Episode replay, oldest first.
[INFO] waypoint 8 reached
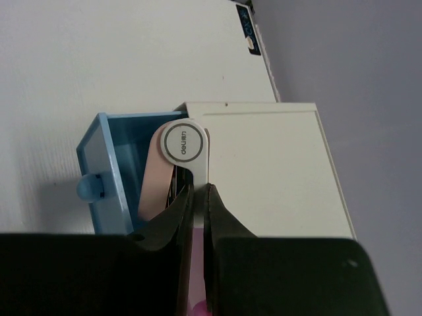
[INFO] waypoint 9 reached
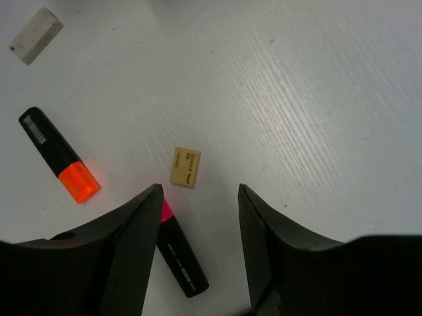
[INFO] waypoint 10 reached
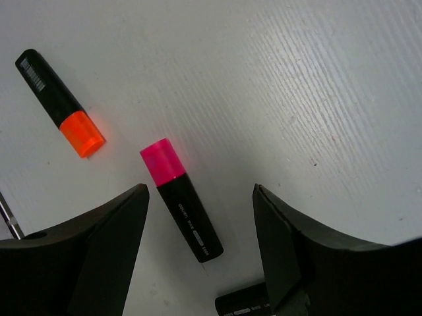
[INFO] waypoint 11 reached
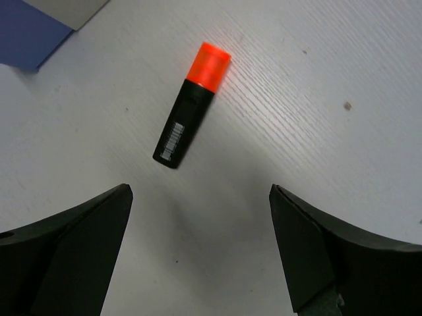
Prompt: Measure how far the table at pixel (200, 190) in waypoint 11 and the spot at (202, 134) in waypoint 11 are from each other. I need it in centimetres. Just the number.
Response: 5.0

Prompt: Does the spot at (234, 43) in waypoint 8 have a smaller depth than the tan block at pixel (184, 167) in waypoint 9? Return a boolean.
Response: false

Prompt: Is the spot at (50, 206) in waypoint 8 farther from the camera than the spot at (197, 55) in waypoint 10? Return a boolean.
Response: true

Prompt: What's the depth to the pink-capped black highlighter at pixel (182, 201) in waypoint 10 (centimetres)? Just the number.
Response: 20.5

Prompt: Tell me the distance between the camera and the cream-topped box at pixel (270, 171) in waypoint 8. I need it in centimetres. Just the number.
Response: 21.3

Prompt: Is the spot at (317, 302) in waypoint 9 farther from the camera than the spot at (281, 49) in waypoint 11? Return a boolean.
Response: false

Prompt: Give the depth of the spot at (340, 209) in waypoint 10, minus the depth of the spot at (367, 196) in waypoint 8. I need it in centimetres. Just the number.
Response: -24.2

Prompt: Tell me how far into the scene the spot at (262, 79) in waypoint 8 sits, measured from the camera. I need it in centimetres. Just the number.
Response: 51.0

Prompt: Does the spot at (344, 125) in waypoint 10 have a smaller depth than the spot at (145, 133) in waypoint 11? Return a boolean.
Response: true

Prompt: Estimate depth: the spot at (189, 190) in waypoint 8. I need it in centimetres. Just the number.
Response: 13.2

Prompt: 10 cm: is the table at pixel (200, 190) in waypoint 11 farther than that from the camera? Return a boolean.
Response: true

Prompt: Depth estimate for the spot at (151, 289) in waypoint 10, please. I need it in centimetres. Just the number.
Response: 23.8

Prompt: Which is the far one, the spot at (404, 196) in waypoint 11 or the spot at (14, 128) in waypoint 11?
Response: spot at (14, 128) in waypoint 11

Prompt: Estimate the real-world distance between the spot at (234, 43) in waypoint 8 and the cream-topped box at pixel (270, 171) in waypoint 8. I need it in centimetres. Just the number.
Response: 36.1

